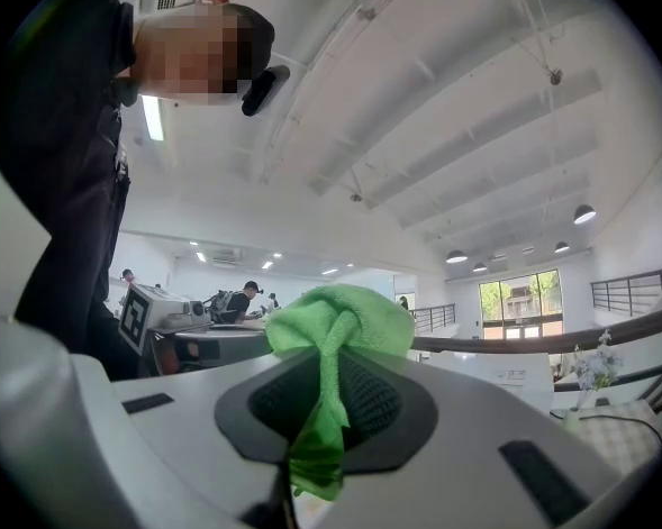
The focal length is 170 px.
Q1. Depth reading at the surface at column 441, row 216?
A1. roughly 3.67 m

Q2. Depth reading at the surface at column 372, row 198?
A2. roughly 3.59 m

Q3. Depth reading at the surface at column 389, row 142?
A3. roughly 2.26 m

Q4. Depth reading at the surface at column 196, row 185?
A4. roughly 2.26 m

Q5. Depth reading at the surface at column 452, row 224?
A5. roughly 3.84 m

